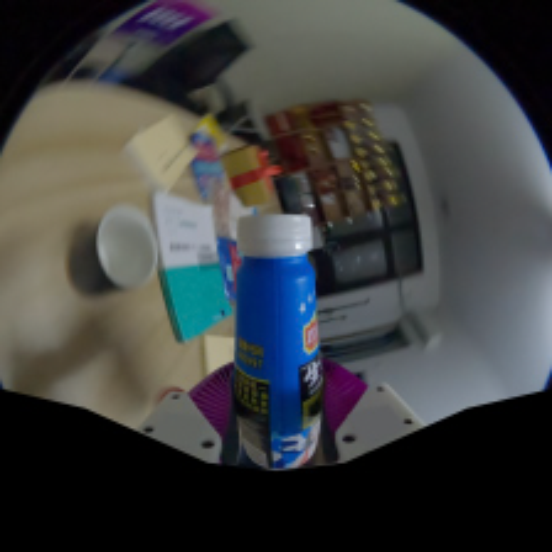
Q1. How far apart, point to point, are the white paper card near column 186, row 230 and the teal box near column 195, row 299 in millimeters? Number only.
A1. 135

